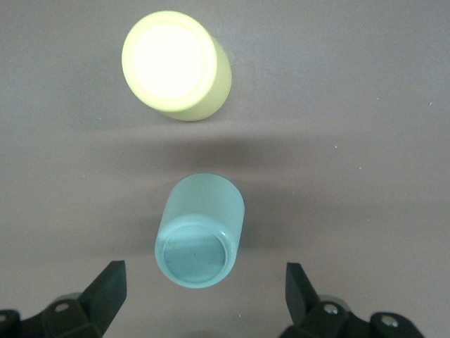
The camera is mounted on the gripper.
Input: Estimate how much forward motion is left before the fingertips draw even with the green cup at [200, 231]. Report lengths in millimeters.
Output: roughly 19 mm
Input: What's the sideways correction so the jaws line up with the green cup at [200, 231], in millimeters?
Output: left by 6 mm
